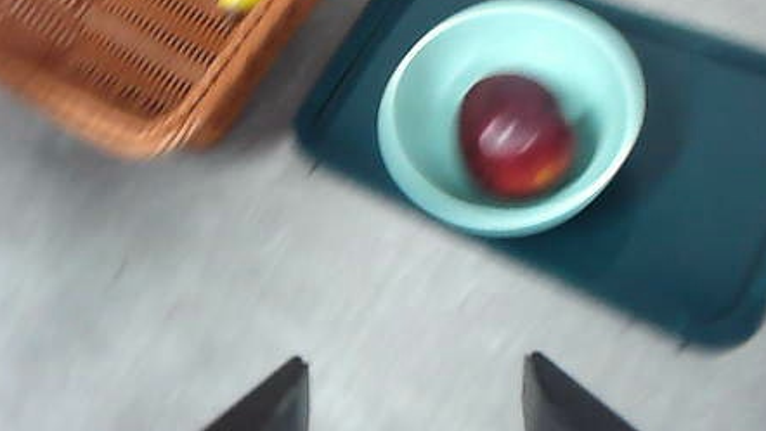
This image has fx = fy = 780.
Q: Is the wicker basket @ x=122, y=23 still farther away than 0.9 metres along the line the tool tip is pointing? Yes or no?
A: No
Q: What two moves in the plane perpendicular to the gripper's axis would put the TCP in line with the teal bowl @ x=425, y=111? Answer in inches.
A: Right 0.2 inches, down 1.3 inches
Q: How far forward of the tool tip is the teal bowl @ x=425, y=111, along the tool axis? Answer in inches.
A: 11.2 inches
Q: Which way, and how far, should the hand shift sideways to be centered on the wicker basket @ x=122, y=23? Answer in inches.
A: Left 7.4 inches
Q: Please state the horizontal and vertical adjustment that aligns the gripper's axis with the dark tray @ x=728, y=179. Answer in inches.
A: Right 6.1 inches, down 2.4 inches
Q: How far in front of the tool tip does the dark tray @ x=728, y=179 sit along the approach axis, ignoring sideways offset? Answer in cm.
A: 25.9 centimetres
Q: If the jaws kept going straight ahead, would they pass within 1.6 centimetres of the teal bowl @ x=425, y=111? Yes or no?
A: No
